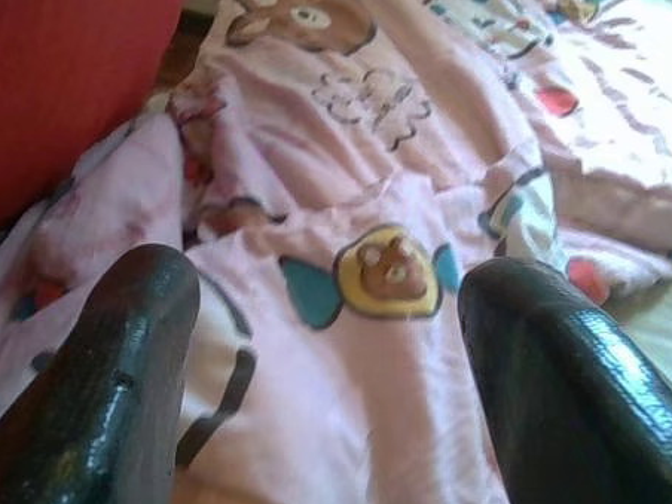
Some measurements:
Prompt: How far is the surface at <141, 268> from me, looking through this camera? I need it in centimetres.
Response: 9.2 centimetres

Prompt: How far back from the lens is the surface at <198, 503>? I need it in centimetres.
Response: 25.6 centimetres

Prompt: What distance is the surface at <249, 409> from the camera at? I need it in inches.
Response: 11.0 inches

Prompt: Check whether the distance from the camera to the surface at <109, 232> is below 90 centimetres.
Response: Yes

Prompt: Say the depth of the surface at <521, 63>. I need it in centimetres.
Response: 85.1 centimetres

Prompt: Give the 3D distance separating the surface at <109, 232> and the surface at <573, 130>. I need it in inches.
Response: 23.1 inches

